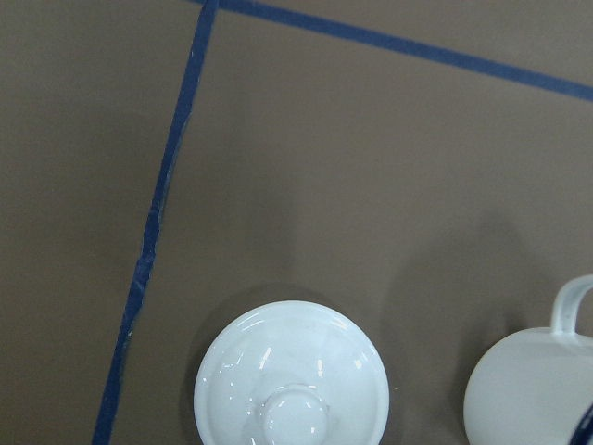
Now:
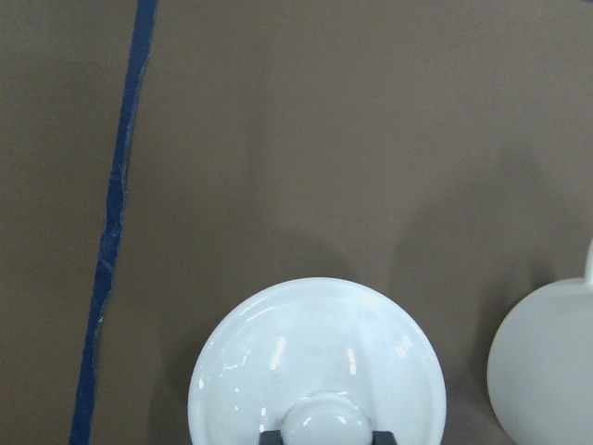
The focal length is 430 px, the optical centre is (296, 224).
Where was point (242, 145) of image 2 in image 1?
[263, 192]
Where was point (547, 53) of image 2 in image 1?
[526, 132]
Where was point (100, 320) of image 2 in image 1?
[129, 334]
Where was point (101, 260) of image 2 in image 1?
[135, 282]
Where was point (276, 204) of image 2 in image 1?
[288, 244]
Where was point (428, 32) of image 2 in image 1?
[426, 109]
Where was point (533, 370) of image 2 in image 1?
[500, 404]
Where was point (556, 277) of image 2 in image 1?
[527, 325]
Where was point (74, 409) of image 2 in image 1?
[99, 411]
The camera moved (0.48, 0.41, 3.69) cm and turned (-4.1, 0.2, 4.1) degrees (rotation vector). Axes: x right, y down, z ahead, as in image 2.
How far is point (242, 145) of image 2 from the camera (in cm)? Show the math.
Match in image 1: (263, 192)
Lens distortion: small
Without the rotation = (263, 192) rotated by (4.1, -0.2, -4.1) degrees = (258, 163)
Disparity in y = 163 − 145 = 18 px
Pixels from centre = 163 − 224 = -61 px
Depth = (focal length × move down − pixels from centre × move ahead) ÷ disparity = (430 × 0.41 − (-61) × 3.69) ÷ 18 = (176.3 − (-225.09)) ÷ 18 = 401.39 ÷ 18 = 22.3 cm
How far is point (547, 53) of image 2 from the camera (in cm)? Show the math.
Match in image 1: (526, 132)
Lens distortion: small
Without the rotation = (526, 132) rotated by (4.1, -0.2, -4.1) degrees = (520, 83)
Disparity in y = 83 − 53 = 30 px
Pixels from centre = 83 − 224 = -141 px
Depth = (focal length × move down − pixels from centre × move ahead) ÷ disparity = (430 × 0.41 − (-141) × 3.69) ÷ 30 = (176.3 − (-520.29)) ÷ 30 = 696.59 ÷ 30 = 23.2 cm
